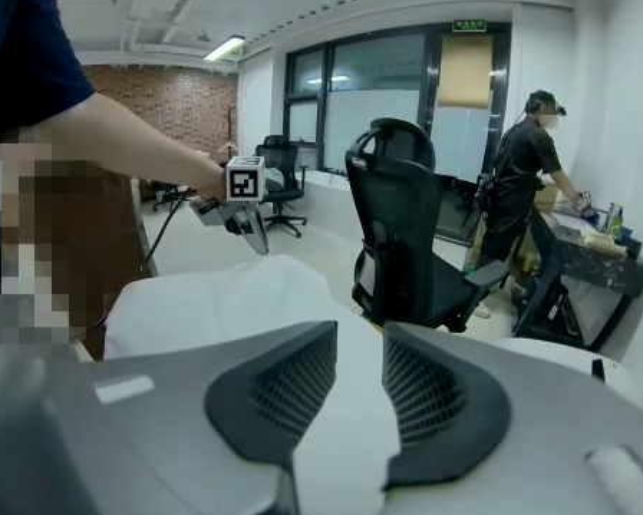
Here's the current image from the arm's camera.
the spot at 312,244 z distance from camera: 8 feet
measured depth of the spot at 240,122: 13 feet
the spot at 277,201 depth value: 8 feet
